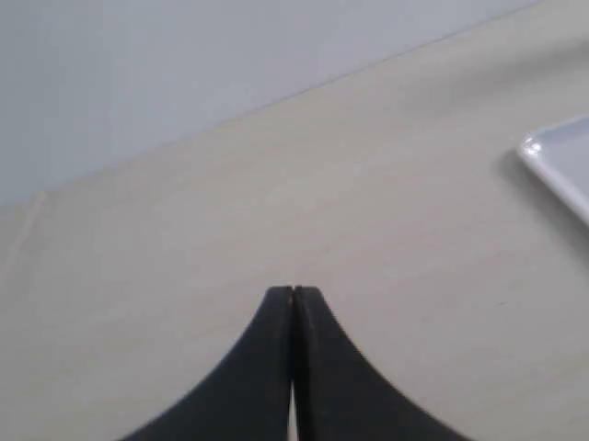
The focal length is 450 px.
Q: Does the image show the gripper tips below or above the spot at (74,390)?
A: above
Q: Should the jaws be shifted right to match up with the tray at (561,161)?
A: yes
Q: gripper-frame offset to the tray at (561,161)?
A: right 0.208 m, then down 0.025 m, then forward 0.244 m
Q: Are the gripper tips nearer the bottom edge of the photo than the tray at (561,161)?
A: yes
